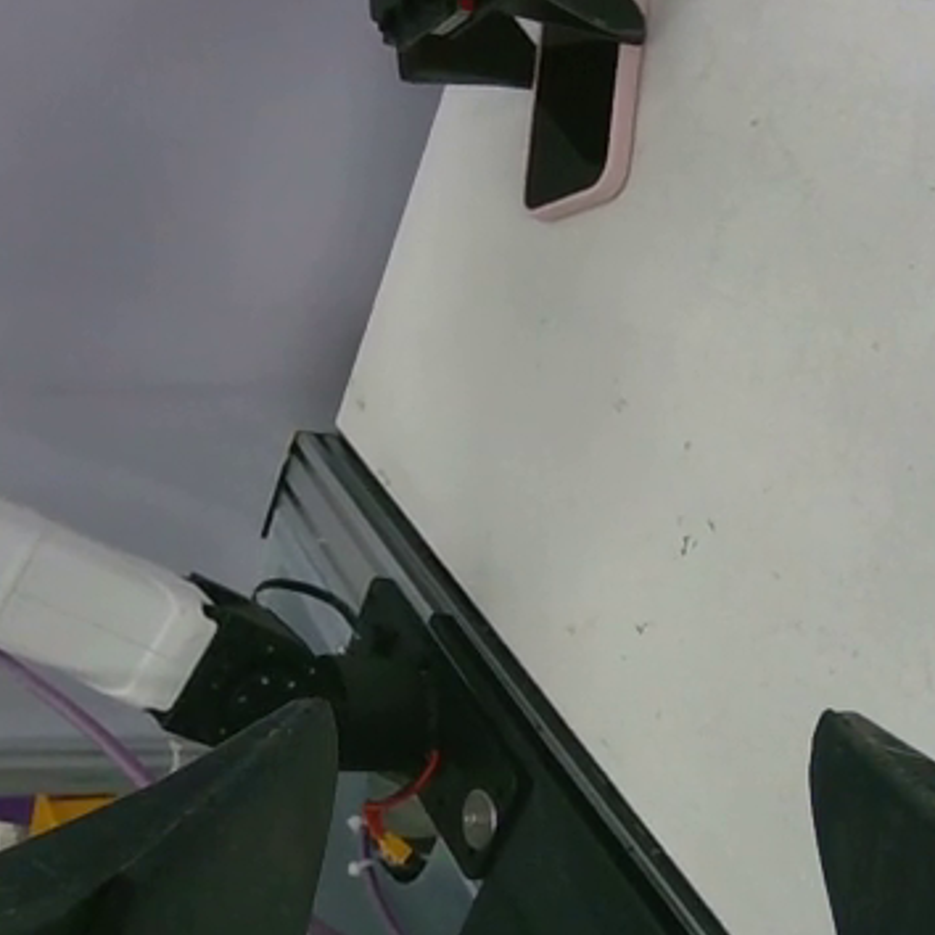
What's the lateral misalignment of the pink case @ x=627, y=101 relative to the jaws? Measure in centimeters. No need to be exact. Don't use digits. Right two centimetres.
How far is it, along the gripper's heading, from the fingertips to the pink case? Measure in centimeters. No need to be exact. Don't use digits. Forty-one centimetres.
